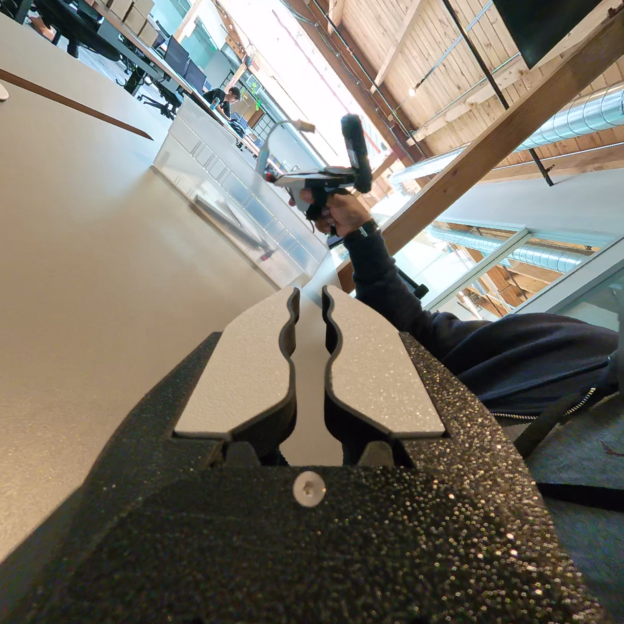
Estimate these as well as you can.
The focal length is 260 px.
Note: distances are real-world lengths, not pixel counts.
Prompt: distance from pixel (578, 241) to pixel (600, 108)?
Response: Roughly 107.5 centimeters in a straight line.

Prompt: distance from pixel (252, 326) to pixel (352, 205)?
Response: Roughly 44.5 centimeters in a straight line.

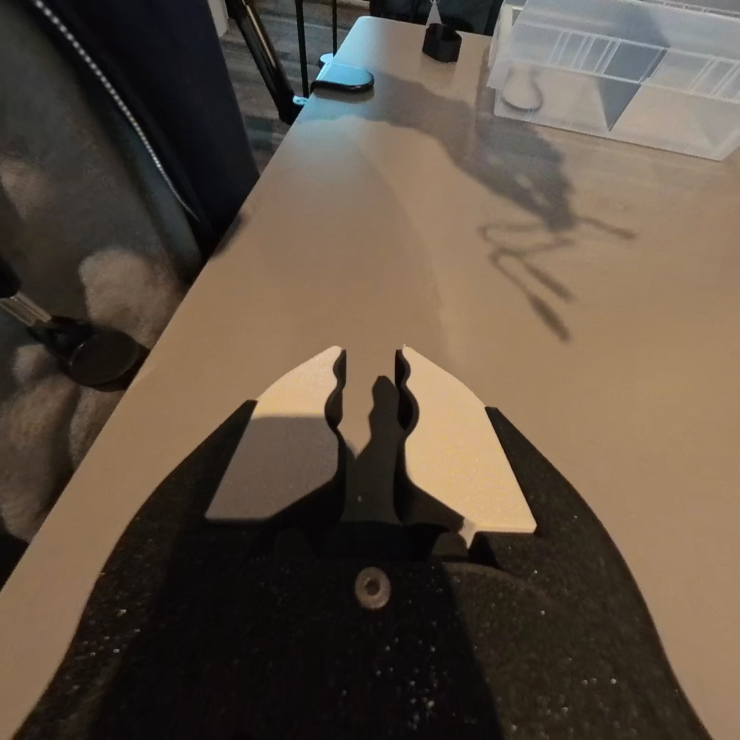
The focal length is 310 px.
Prompt: distance from pixel (179, 192) to pixel (45, 251)?
Response: Roughly 8.5 centimeters in a straight line.

Prompt: distance from pixel (701, 462) to pixel (607, 161)?
Response: Roughly 33.1 centimeters in a straight line.

